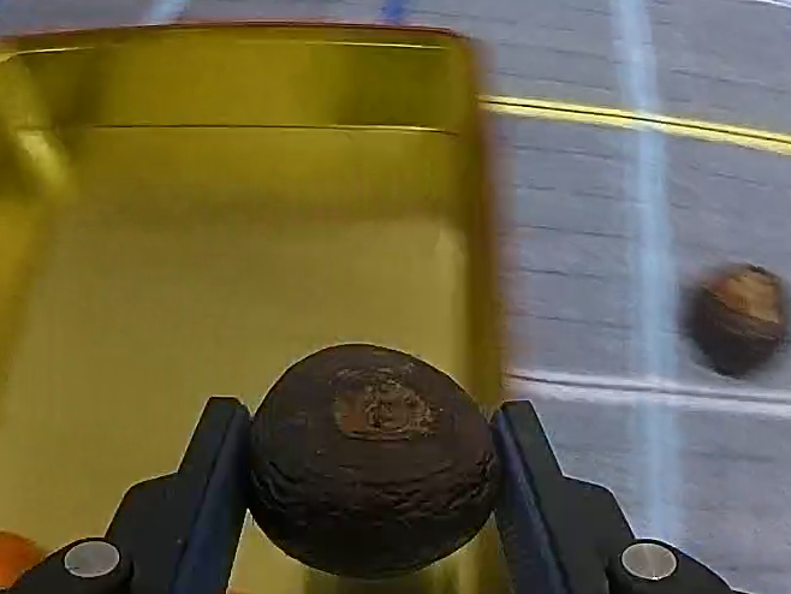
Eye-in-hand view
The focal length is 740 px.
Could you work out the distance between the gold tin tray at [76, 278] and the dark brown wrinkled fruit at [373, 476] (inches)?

6.6 inches.

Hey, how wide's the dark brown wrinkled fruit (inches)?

1.5 inches.

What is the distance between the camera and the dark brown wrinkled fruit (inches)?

3.9 inches.

